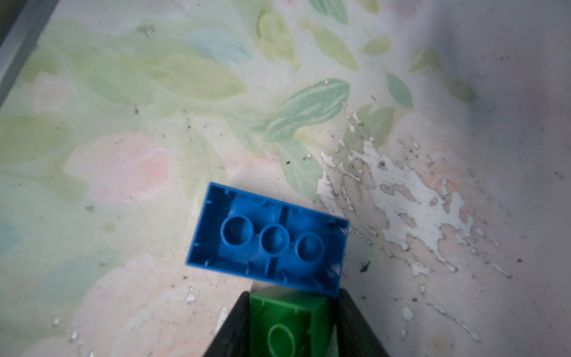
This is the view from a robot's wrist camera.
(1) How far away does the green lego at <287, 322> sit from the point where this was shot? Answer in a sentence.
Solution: Looking through the camera, the green lego at <287, 322> is about 7.6 cm away.
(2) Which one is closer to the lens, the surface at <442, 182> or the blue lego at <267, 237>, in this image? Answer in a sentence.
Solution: Between the surface at <442, 182> and the blue lego at <267, 237>, the one more in the foreground is the blue lego at <267, 237>.
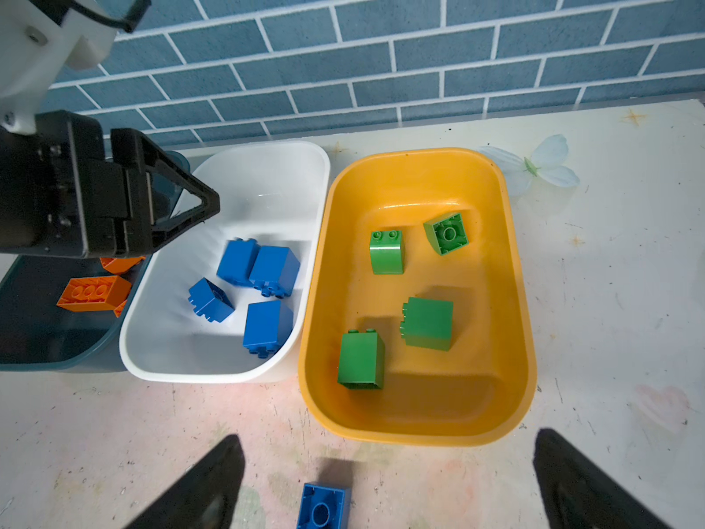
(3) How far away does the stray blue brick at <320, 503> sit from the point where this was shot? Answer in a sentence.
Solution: Looking through the camera, the stray blue brick at <320, 503> is about 21.4 cm away.
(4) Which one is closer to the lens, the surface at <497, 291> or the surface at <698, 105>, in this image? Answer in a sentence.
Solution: Between the surface at <497, 291> and the surface at <698, 105>, the one more in the foreground is the surface at <497, 291>.
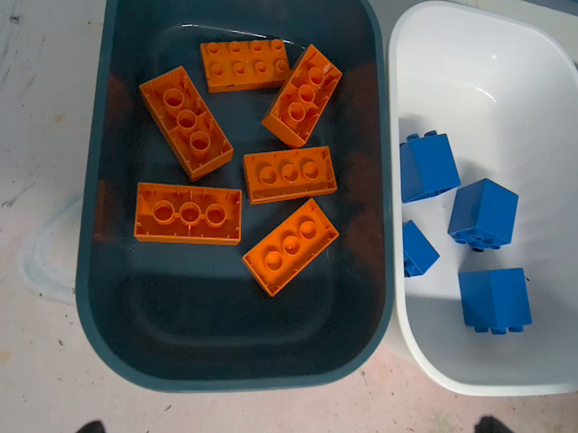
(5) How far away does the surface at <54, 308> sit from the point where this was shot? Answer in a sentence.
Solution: Looking through the camera, the surface at <54, 308> is about 22.5 cm away.
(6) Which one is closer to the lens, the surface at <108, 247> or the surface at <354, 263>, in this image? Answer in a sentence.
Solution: Between the surface at <108, 247> and the surface at <354, 263>, the one more in the foreground is the surface at <108, 247>.
